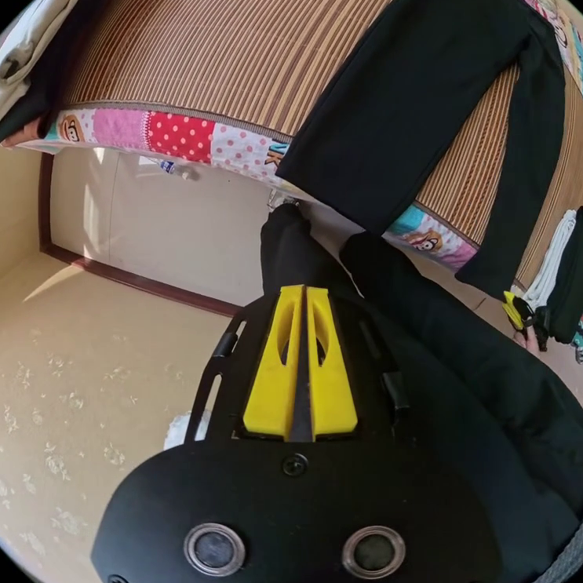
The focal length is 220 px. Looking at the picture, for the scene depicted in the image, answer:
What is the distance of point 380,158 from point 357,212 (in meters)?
0.096

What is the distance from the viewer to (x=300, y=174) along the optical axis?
301 mm

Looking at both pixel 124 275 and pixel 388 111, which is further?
pixel 124 275

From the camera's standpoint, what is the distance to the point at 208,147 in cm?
29.3

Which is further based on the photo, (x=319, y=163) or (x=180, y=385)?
(x=180, y=385)

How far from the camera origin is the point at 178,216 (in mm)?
992

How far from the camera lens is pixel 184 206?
96.4 centimetres

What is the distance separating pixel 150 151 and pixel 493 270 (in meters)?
0.763

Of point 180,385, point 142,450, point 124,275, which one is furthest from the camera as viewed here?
point 124,275

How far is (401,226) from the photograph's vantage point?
364mm

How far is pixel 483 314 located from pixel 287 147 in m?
1.721

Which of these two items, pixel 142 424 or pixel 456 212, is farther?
pixel 142 424

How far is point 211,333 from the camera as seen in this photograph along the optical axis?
105.0 cm

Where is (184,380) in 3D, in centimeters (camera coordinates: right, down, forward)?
(-42.4, 34.9, 77.1)

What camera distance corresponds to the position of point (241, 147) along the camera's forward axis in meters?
0.290

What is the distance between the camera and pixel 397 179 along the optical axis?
301mm

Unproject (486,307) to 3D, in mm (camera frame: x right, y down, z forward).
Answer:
(1385, 117, 1188)

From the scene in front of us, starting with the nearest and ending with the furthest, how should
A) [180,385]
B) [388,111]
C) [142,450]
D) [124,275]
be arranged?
[388,111] < [142,450] < [180,385] < [124,275]

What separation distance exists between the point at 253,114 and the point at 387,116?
0.667 ft

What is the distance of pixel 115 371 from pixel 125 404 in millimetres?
159

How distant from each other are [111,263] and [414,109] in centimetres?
163.2

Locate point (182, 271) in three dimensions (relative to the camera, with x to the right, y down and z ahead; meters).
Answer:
(-0.618, -0.115, 1.161)

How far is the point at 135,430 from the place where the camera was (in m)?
0.523
